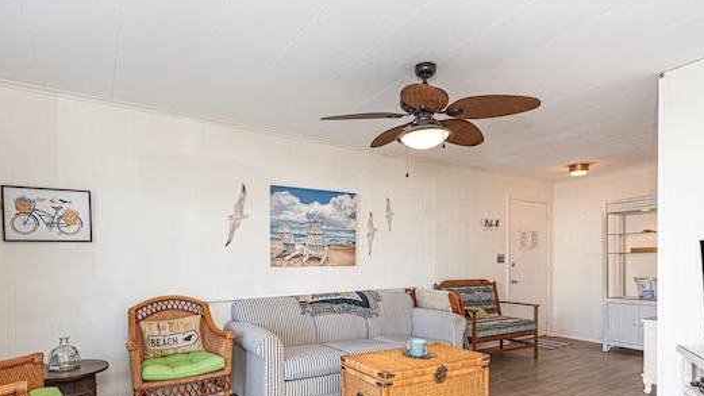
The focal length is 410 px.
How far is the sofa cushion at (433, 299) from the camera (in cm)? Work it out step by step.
Opposite edges: (415, 299), (450, 303)
Real size: about 39.3 cm
Size in the image = sqrt((450 - 415)^2 + (303 - 299)^2) = 35 px
Distance = focal length * real size / size in the image = 410 * 39.3 / 35 = 460.4 cm
